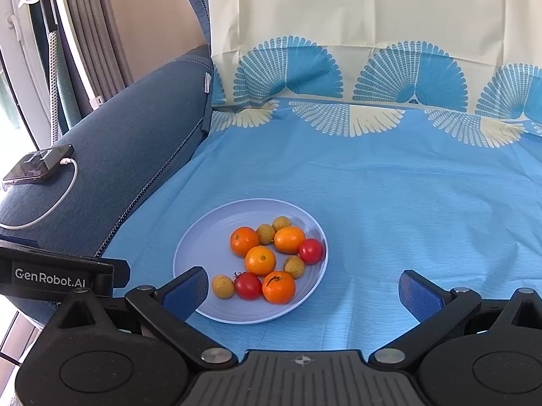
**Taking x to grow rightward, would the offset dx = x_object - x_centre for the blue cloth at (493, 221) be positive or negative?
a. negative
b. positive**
b.

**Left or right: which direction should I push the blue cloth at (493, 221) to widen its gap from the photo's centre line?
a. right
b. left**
a.

